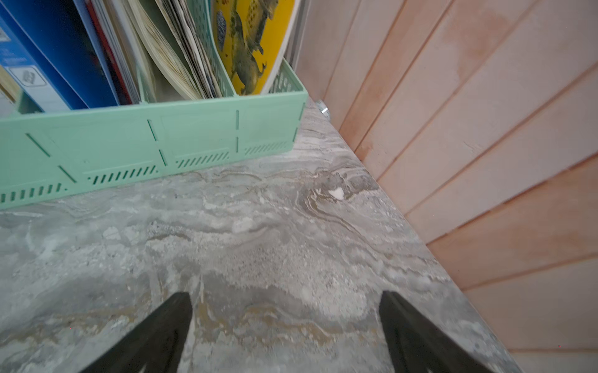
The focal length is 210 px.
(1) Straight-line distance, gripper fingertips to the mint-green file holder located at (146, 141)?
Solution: 19.3 centimetres in a straight line.
